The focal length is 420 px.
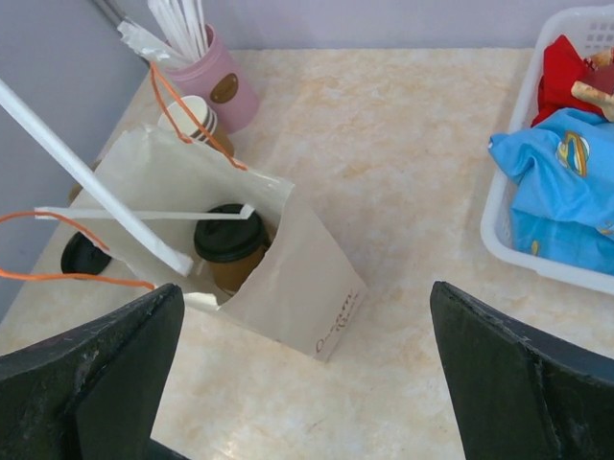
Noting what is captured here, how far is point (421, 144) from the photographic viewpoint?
0.61 meters

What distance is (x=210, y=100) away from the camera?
0.69m

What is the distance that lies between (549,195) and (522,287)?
0.426 ft

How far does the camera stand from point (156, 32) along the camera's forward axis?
3.013ft

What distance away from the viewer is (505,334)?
0.09 meters

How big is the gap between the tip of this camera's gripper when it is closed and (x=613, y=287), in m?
0.34

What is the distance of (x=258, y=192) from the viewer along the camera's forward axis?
43.6cm

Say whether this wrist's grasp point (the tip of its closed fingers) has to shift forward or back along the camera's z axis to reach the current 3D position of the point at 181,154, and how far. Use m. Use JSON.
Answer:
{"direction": "forward", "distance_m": 0.305}

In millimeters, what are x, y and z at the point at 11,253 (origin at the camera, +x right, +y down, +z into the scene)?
(-569, 45, 804)

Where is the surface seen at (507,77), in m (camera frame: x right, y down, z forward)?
(0.302, -0.230, 0.612)

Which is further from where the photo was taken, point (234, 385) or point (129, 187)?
point (234, 385)

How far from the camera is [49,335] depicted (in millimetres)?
702

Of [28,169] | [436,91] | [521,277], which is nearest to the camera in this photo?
[521,277]

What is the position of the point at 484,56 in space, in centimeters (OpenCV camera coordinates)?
(27.9, -27.5, 64.5)

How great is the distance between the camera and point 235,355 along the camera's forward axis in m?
0.57

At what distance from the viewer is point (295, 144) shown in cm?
69.9

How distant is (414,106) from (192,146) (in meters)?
0.38

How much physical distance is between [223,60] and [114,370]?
0.65m

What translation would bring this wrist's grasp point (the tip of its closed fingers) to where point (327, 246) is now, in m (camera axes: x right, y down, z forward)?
(0.020, -0.006, 0.247)

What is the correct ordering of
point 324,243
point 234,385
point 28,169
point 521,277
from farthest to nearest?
point 28,169, point 234,385, point 521,277, point 324,243

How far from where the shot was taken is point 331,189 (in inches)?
24.95

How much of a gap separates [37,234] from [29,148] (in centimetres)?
17.1

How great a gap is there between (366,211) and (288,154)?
0.18 meters

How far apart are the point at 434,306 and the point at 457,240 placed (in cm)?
41.7

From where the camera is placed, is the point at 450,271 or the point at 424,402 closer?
the point at 424,402

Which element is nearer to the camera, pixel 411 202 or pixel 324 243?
pixel 324 243

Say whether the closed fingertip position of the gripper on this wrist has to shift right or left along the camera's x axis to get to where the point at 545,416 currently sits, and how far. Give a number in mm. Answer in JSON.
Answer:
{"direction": "right", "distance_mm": 44}
